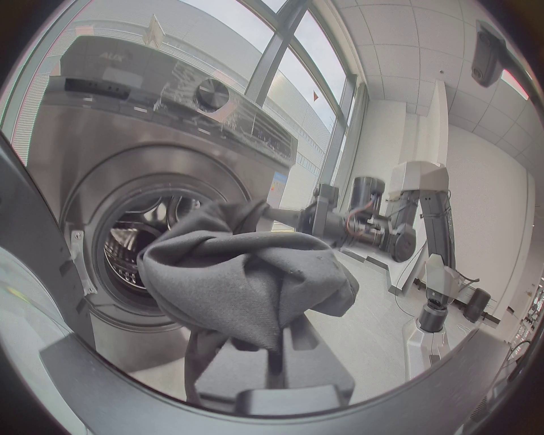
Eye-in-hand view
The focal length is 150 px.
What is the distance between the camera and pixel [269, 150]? 1.1 feet
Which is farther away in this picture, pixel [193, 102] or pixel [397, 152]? pixel [397, 152]
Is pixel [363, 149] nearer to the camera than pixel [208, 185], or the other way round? pixel [208, 185]
